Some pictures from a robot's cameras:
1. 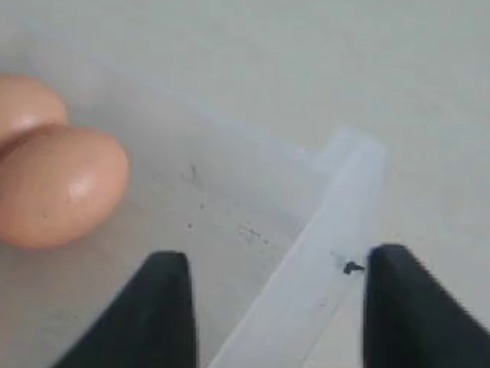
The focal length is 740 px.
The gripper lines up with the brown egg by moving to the left.
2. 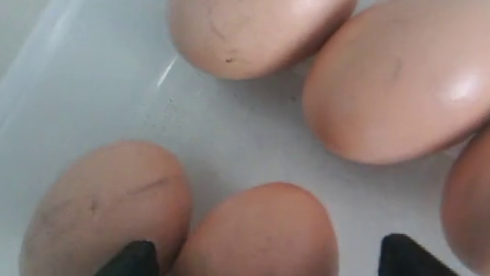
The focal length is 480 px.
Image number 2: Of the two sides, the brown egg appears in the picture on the right.
